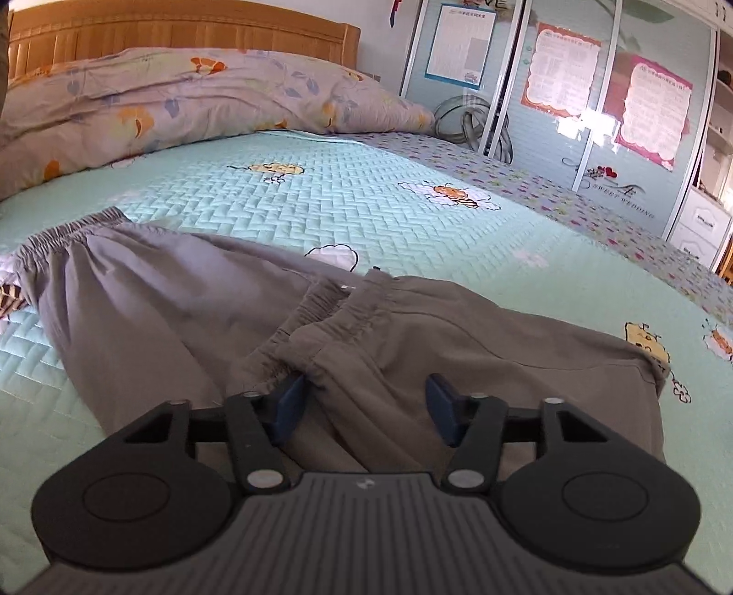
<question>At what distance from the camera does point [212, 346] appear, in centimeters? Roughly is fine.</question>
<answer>14 centimeters.</answer>
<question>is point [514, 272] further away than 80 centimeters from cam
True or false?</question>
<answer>False.</answer>
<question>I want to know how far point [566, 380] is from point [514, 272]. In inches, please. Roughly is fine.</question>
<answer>9 inches.</answer>
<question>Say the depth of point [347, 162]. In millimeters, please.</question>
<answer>654 millimeters.</answer>
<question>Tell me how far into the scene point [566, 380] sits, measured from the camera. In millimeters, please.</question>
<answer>151 millimeters.</answer>
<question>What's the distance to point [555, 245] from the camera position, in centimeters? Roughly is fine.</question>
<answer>49 centimeters.</answer>
